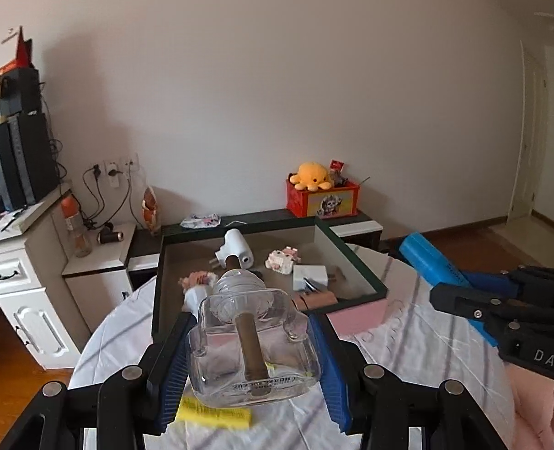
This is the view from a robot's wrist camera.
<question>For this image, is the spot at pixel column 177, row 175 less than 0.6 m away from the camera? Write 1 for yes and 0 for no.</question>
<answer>0</answer>
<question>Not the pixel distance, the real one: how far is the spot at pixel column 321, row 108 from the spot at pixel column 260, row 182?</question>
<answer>0.50 m</answer>
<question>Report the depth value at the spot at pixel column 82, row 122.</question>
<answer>1.01 m</answer>
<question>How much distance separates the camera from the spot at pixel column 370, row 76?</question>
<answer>1.38 m</answer>
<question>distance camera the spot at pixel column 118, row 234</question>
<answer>1.10 m</answer>
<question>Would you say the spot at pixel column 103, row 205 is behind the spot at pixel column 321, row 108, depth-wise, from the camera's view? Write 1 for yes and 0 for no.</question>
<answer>0</answer>
